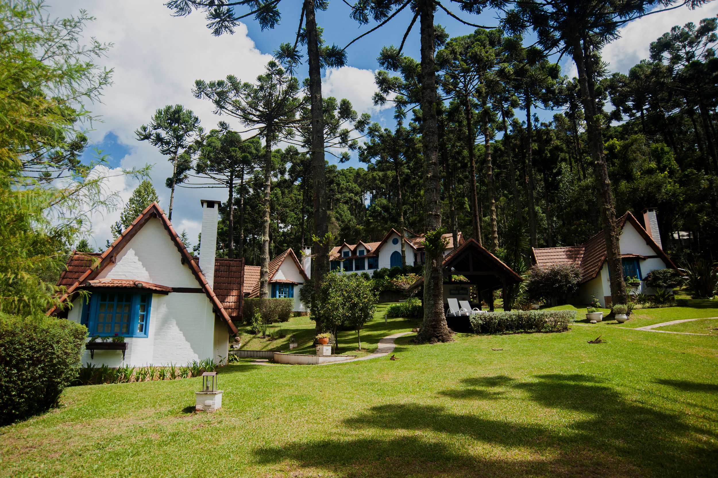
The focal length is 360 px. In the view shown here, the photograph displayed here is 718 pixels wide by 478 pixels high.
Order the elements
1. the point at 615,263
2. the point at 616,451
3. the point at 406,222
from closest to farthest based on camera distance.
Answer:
1. the point at 616,451
2. the point at 615,263
3. the point at 406,222

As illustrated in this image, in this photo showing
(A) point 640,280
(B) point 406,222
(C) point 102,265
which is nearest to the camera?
(C) point 102,265

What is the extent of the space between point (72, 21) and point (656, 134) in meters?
49.8

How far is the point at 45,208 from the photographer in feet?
16.6

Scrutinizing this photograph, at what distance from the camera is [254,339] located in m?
20.0

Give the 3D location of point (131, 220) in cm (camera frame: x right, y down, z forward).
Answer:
(-1955, -156, 3052)

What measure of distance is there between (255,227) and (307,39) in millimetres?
36790

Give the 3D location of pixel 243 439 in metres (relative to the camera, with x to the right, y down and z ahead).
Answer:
(-1.76, 3.06, 5.42)

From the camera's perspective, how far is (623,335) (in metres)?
12.4

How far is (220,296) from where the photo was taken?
14289 mm

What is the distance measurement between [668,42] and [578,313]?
3498 centimetres

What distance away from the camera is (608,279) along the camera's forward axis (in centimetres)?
2170

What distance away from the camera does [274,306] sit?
2455 cm

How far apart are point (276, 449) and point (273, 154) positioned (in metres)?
36.5

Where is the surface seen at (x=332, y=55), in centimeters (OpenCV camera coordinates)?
(-149, -1016, 1975)

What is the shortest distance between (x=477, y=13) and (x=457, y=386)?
55.7ft

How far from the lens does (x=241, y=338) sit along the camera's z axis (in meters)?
20.4

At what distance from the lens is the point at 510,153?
3178 cm

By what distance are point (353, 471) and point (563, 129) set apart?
48.2m

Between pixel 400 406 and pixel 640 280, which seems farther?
pixel 640 280

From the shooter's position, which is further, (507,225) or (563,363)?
(507,225)

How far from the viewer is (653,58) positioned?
122 feet

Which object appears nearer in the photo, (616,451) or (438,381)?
(616,451)
